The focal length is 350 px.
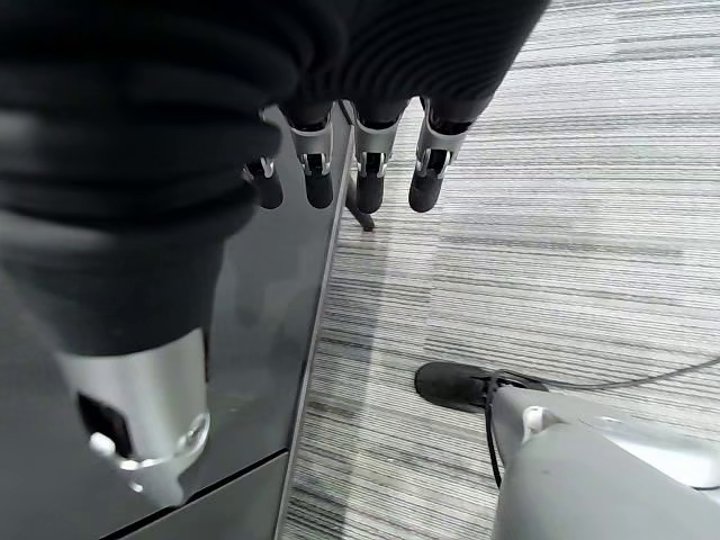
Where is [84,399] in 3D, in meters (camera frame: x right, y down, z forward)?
(-0.050, 0.022, 0.070)

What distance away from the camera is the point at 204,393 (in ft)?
0.283

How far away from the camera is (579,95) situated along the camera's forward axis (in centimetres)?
59.4

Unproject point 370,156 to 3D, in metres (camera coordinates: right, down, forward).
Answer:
(0.012, -0.054, 0.150)

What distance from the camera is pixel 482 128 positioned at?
0.639 m

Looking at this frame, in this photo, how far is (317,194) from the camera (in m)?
0.174

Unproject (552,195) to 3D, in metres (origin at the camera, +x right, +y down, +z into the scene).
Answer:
(0.340, -0.147, 0.577)

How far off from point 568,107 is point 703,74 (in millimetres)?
191

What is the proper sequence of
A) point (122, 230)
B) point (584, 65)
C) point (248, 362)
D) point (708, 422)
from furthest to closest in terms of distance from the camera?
1. point (584, 65)
2. point (708, 422)
3. point (248, 362)
4. point (122, 230)

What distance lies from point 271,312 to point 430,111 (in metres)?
0.240

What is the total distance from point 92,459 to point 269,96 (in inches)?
7.76

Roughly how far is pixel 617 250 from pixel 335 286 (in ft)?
1.455

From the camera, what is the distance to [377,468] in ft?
1.874

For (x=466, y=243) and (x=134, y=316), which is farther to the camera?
(x=466, y=243)

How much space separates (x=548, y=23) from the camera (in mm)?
637

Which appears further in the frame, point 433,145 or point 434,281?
point 434,281

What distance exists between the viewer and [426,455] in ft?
1.812

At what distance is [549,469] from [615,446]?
7.1 centimetres

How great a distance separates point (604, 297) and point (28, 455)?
63.8 cm

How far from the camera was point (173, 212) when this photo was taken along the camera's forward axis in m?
0.056

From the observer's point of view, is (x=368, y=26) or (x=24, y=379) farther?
(x=24, y=379)

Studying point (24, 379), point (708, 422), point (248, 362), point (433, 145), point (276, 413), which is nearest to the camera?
point (433, 145)

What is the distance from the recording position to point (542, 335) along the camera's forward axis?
0.538 m
